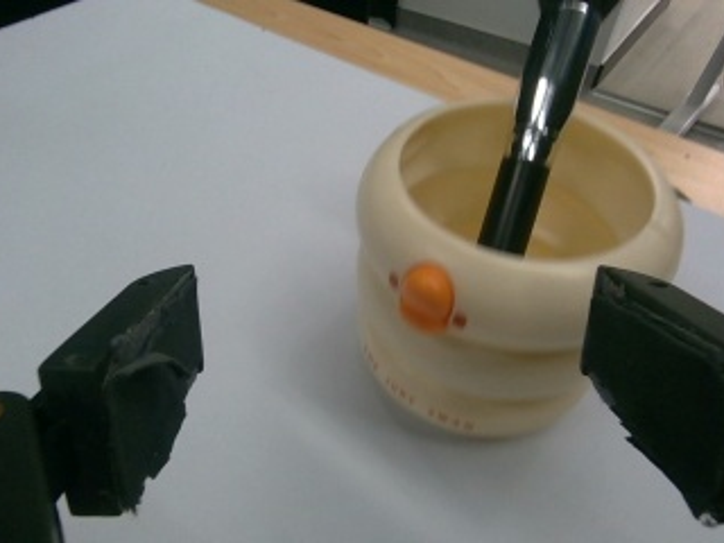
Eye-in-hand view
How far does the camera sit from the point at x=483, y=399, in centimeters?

about 17.3 cm

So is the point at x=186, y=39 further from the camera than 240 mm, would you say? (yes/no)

yes

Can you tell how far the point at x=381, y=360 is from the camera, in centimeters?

about 19.4 cm

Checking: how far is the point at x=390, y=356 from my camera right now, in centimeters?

about 18.8 cm

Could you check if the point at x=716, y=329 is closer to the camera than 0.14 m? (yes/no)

yes

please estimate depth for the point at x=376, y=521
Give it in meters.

about 0.181 m

